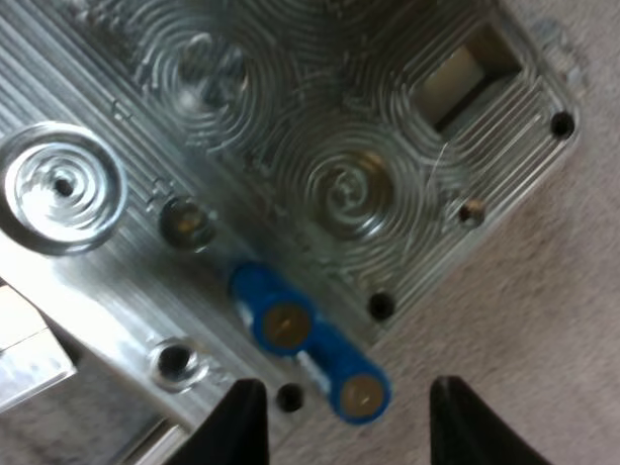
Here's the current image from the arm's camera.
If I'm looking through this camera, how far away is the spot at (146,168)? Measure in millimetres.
191 millimetres

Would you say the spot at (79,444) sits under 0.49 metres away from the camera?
yes

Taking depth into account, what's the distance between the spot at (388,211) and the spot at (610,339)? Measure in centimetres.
17.2 centimetres

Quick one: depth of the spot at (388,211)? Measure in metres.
0.213 metres

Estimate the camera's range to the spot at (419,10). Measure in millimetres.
205 millimetres

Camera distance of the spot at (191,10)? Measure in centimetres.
18.7 centimetres

